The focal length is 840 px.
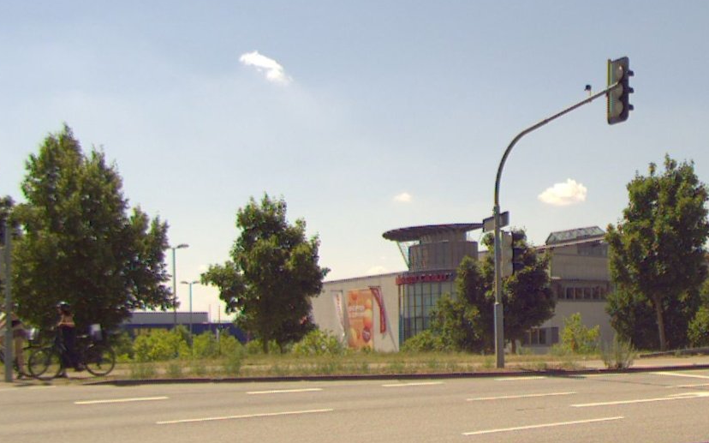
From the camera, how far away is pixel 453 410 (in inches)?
464

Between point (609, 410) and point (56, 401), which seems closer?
point (609, 410)

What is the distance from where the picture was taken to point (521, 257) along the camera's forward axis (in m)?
39.6

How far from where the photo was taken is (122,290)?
31966 millimetres

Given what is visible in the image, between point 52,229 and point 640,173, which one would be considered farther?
point 640,173

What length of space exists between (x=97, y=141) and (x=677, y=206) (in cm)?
2219

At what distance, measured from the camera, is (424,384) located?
16.0 metres

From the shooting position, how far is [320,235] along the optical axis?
41.0 m

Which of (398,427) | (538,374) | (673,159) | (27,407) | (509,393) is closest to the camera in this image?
(398,427)

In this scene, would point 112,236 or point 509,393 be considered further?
point 112,236

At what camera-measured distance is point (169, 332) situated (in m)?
63.7

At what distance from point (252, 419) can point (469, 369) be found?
9.57 meters

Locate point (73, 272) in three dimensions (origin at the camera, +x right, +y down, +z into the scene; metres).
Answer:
(-9.86, 1.88, 32.67)

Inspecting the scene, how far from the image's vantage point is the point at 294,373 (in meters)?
19.0

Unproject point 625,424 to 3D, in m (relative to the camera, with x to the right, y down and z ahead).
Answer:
(3.40, 2.45, 10.09)

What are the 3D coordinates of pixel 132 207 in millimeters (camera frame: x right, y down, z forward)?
(-7971, -389, 33381)

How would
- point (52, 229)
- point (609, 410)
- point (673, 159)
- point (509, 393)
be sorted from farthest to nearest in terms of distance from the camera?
point (673, 159) > point (52, 229) > point (509, 393) > point (609, 410)

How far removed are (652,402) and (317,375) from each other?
26.2 feet

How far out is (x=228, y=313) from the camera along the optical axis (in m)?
48.9

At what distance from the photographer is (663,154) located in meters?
34.4

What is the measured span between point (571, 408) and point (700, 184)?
2430 centimetres

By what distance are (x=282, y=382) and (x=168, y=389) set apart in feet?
7.23

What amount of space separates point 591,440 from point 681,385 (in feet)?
25.5
